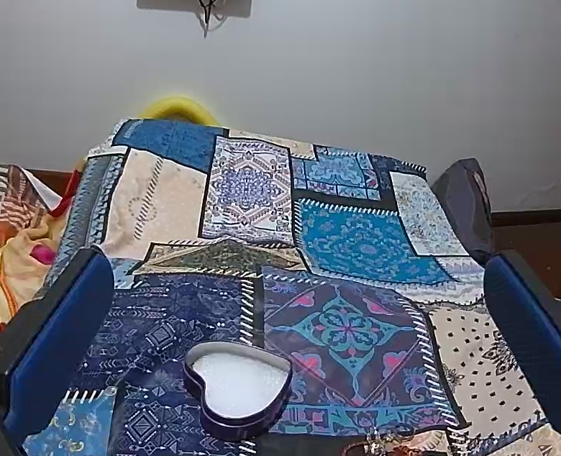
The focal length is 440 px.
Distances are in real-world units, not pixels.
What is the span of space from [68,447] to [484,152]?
76.78 inches

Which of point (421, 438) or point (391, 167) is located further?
point (391, 167)

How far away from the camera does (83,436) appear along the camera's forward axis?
0.337 metres

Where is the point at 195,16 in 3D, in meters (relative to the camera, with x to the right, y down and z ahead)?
(-0.310, -0.739, 1.418)

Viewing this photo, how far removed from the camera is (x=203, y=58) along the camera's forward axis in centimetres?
150.0

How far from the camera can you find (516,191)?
1985mm

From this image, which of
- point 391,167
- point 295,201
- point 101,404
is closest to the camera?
point 101,404

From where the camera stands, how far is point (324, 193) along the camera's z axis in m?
0.905

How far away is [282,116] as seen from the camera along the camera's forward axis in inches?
64.75

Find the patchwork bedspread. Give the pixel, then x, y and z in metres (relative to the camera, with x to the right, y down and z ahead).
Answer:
(347, 240), at (0.123, 0.025, 0.820)

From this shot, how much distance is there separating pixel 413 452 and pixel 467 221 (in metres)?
1.436

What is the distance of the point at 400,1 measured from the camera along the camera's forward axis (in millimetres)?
1470

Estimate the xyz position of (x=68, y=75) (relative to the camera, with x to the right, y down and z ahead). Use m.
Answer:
(-0.810, -0.537, 1.457)

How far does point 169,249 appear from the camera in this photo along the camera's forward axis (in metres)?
0.692

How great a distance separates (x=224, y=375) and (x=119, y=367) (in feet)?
0.338

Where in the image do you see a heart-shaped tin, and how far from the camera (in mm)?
[238, 388], 390 mm

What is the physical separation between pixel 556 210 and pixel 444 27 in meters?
1.254

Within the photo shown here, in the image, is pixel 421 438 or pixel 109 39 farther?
pixel 109 39

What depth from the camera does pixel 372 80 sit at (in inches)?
63.60
